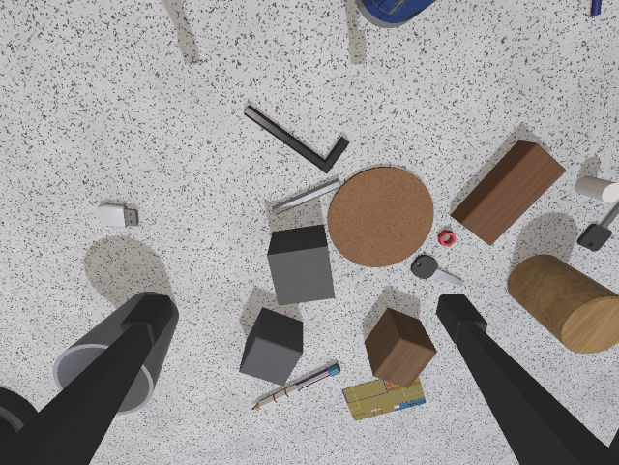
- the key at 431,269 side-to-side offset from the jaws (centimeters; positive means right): +11.5
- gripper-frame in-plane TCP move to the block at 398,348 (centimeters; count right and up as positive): [+7.9, -12.5]
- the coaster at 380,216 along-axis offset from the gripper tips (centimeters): 15.0
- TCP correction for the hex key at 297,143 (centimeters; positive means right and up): [-0.6, +3.9]
